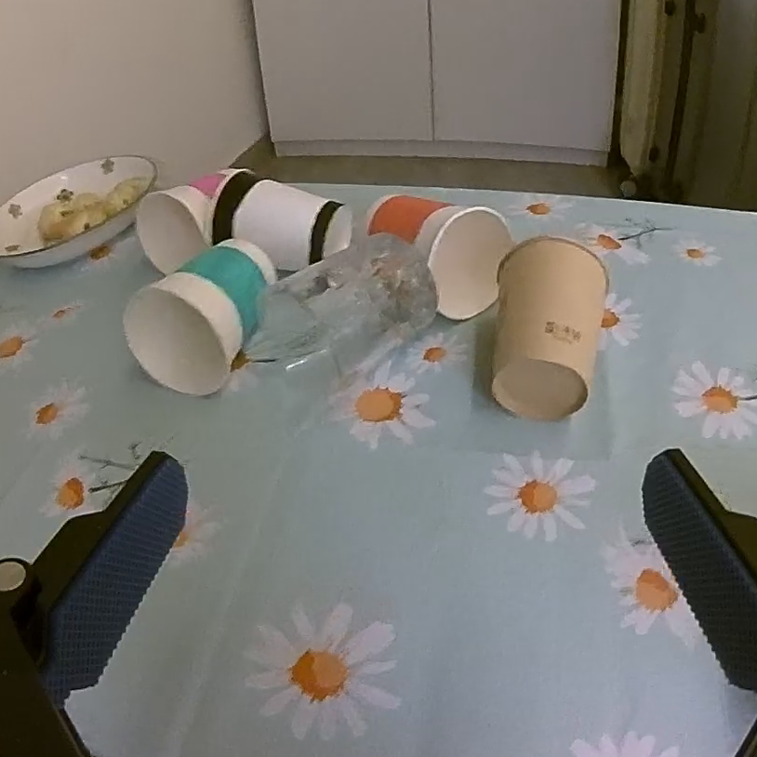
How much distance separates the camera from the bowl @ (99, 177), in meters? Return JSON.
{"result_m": 0.574}
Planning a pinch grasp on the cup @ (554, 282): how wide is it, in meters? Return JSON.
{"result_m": 0.054}
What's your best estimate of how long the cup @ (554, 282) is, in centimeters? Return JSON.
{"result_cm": 10.5}
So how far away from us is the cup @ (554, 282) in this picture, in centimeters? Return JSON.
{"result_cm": 30.4}
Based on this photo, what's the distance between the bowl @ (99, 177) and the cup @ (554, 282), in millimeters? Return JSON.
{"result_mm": 527}
